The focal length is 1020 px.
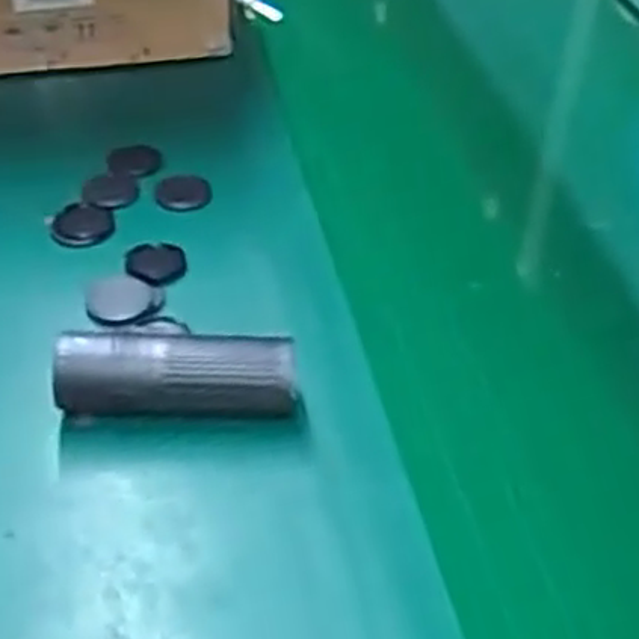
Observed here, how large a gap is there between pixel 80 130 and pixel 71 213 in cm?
18.6

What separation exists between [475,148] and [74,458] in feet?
2.486

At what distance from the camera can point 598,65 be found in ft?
4.676

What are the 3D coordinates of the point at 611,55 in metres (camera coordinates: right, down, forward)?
(0.413, -0.374, 1.423)

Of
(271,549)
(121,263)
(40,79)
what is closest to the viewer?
(271,549)

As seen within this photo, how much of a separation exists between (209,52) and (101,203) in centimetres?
30.4

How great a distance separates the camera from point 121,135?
3.374 feet

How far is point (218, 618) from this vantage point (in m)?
0.615

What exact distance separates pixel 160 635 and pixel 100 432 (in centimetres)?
17.7

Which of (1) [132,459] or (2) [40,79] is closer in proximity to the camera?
(1) [132,459]

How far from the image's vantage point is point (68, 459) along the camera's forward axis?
0.726 metres

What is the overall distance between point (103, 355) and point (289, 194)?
0.291 metres

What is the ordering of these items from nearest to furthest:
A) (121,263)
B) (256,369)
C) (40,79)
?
(256,369) → (121,263) → (40,79)

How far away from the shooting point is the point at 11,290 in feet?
2.849

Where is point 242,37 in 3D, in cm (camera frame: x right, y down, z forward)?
(-9.6, -35.0, 124.6)

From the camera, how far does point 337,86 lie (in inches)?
51.60

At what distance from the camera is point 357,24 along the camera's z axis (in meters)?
1.359

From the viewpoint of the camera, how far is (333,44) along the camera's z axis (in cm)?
133.0

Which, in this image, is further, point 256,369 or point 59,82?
point 59,82

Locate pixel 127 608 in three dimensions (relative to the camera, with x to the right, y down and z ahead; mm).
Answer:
(-114, 170, 619)

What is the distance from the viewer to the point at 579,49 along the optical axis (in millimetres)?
1456

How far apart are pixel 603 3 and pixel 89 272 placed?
3.091 feet
